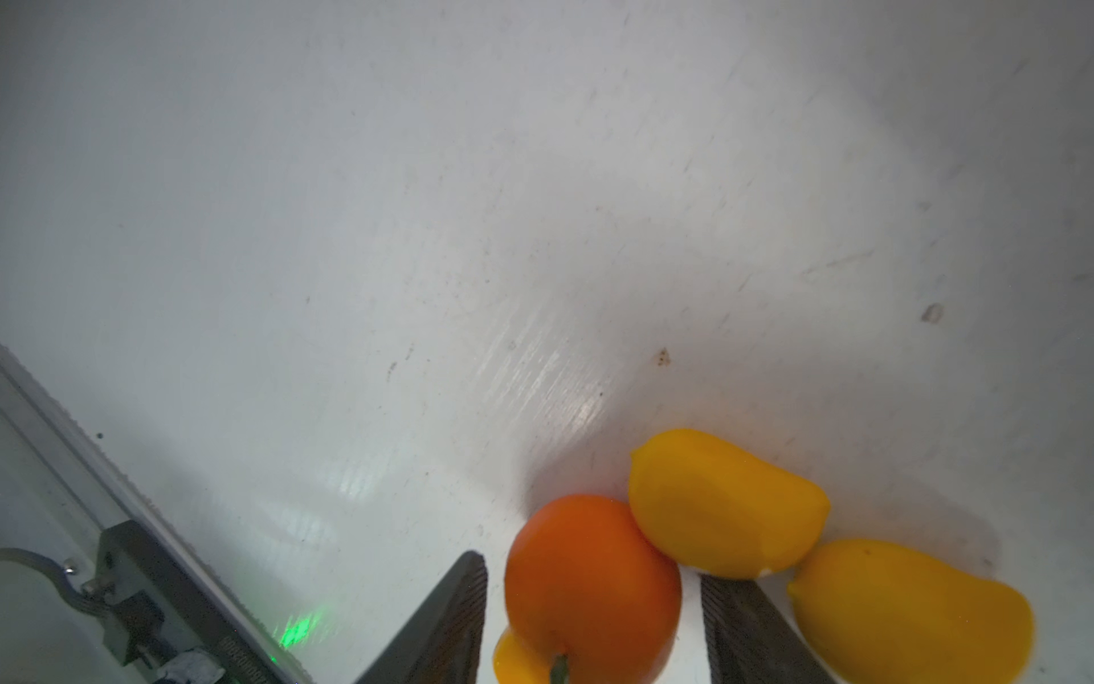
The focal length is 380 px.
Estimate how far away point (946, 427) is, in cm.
7.3
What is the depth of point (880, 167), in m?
0.070
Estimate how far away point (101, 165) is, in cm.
14.4
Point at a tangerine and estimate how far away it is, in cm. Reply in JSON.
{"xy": [591, 598], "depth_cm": 8.3}
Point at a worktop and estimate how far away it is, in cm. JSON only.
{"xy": [533, 236], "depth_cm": 9.4}
